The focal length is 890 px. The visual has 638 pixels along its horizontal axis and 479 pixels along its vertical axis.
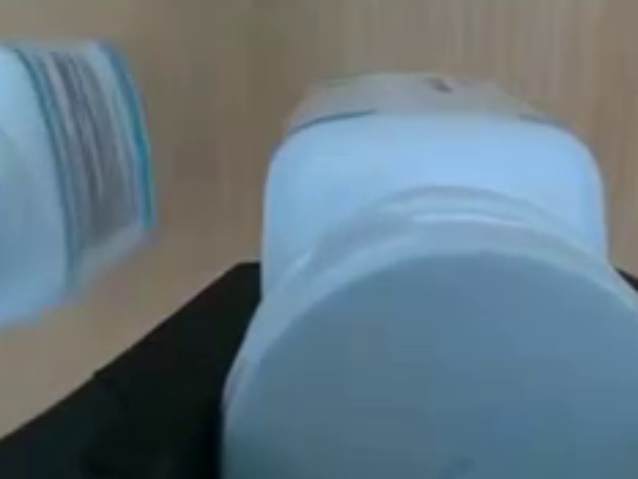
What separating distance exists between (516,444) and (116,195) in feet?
0.43

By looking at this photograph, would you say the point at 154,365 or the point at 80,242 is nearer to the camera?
the point at 154,365

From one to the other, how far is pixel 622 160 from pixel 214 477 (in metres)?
0.15

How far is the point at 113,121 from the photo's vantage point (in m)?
0.18

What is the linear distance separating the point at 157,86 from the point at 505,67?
0.08 m

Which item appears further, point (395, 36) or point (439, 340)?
point (395, 36)

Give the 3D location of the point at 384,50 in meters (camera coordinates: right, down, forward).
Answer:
(0.015, -0.043, 0.200)

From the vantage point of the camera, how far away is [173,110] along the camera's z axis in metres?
0.21

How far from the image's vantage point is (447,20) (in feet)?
0.65

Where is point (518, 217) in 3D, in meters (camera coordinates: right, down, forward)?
(0.016, -0.002, 0.073)

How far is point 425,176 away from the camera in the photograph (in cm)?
8.3

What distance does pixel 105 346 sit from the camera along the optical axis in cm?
22.6

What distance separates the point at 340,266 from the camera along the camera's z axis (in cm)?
6.8

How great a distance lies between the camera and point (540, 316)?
2.60 inches

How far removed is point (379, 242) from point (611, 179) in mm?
148

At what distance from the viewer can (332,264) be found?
0.07 metres
